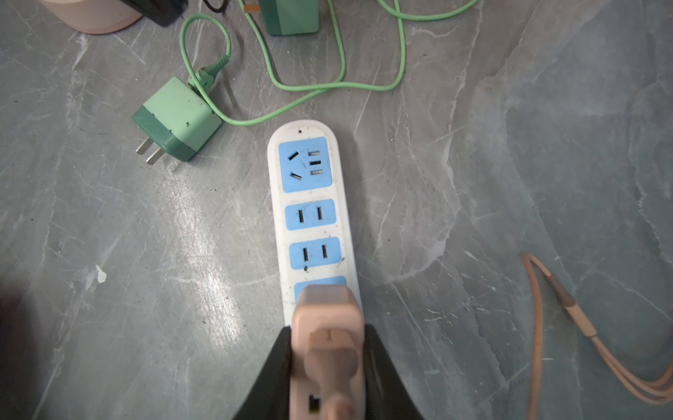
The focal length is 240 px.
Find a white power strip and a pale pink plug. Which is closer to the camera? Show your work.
White power strip: pixel (313, 218), depth: about 16.0 cm
Pale pink plug: pixel (328, 312), depth: about 8.2 cm
Comparison: 8.2 < 16.0
Closer to the camera: pale pink plug
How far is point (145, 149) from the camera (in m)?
0.184
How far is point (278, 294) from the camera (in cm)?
18.2
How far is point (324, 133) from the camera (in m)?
0.167
